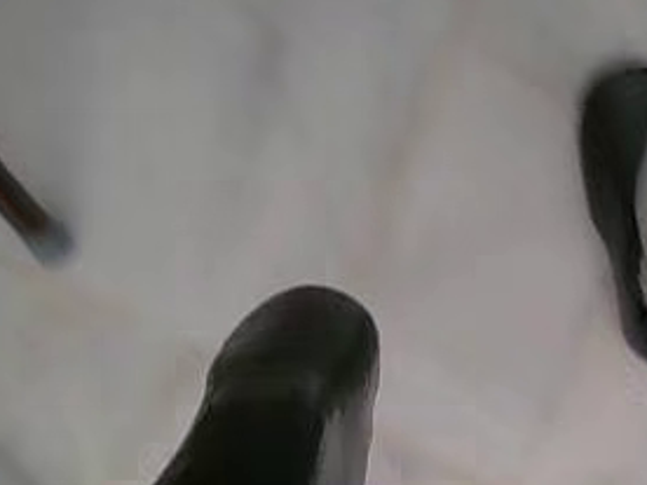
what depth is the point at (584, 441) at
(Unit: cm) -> about 57.0 cm
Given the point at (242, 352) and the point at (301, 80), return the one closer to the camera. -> the point at (242, 352)
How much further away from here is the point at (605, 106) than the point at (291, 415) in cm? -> about 45.0 cm
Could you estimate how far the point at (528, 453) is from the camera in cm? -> about 57.6 cm
